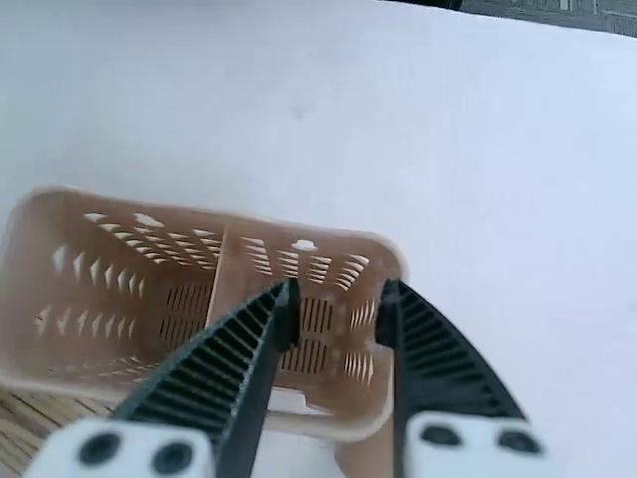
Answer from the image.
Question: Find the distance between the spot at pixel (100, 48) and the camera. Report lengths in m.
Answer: 0.381 m

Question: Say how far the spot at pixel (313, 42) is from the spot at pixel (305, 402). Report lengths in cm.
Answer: 28.8 cm

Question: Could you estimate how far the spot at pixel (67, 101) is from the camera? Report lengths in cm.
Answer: 36.7 cm

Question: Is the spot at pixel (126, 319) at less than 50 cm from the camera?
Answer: yep

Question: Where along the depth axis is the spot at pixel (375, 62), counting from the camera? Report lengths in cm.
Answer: 38.2 cm

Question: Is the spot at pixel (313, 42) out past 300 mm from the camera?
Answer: yep

